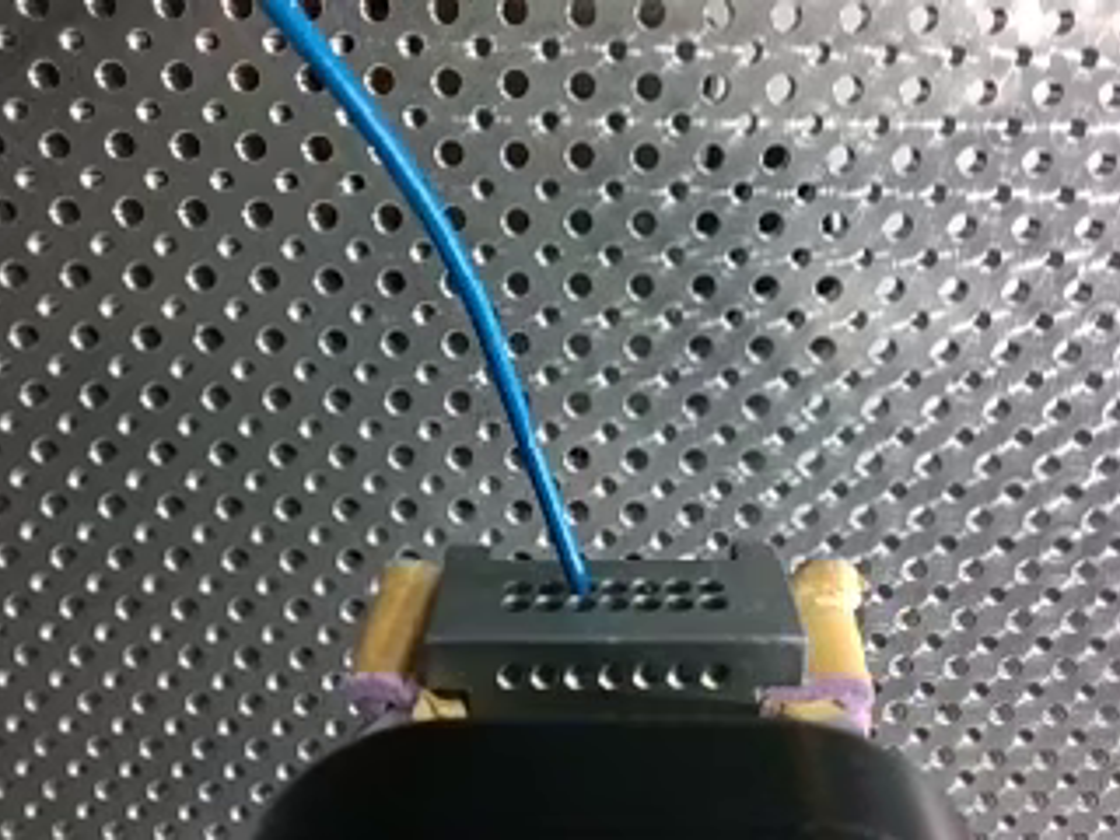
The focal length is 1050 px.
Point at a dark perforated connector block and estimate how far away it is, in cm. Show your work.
Location: (677, 638)
Endpoints: (428, 633), (799, 628)
Span in the image = √((799 - 428)² + (633 - 628)²) = 371 px
Real span ≈ 4.0 cm
Distance = focal length × real span / span in the image = 1050 × 4.0 / 371 = 11.3 cm
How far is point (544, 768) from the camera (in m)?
0.078
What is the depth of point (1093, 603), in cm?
38.0
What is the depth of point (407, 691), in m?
0.118
